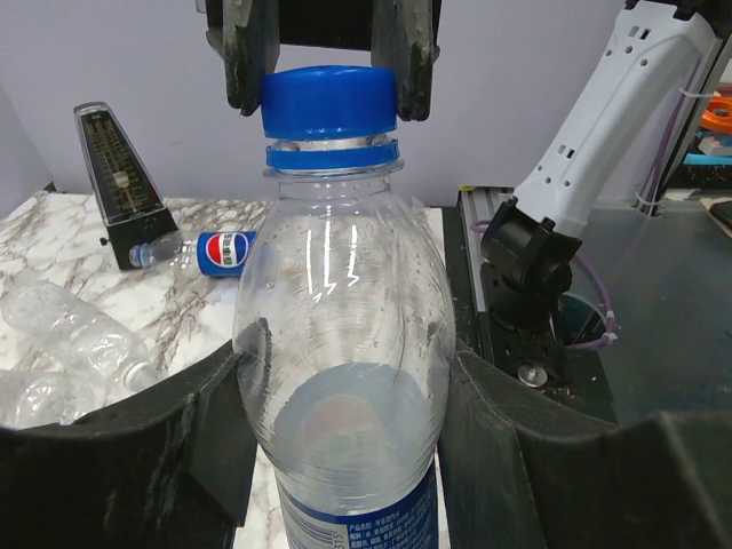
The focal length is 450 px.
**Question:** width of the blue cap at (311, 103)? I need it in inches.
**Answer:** roughly 0.5 inches

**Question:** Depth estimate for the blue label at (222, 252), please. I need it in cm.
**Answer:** Estimated at 56.1 centimeters.

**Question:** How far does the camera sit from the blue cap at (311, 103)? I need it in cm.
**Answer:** About 8.6 centimeters.

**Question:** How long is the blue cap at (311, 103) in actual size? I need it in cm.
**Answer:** Around 2.8 centimeters, longest side.

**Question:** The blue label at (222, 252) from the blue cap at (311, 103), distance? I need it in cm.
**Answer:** Approximately 50.6 centimeters.

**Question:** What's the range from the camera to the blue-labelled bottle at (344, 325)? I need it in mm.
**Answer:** Somewhere near 96 millimeters.

